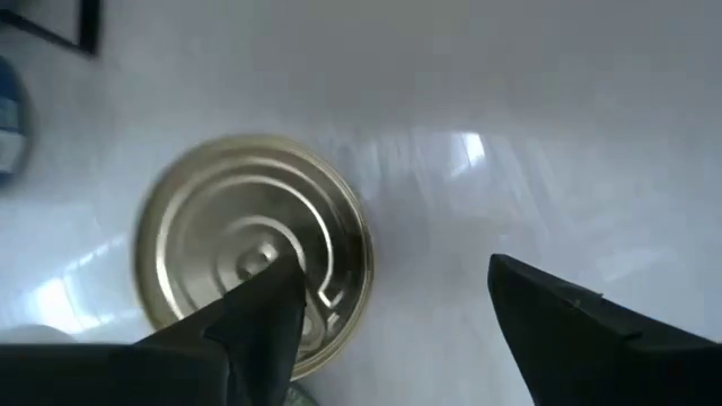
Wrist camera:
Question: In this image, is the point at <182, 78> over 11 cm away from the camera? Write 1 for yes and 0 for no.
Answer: 1

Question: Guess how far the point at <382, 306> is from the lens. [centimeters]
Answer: ~16.6 cm

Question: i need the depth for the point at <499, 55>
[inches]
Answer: ~6.3 in

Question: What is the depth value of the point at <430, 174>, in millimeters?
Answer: ~163 mm

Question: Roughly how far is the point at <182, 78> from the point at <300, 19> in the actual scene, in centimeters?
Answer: ~6.5 cm

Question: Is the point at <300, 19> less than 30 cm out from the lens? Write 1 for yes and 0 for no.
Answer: 1

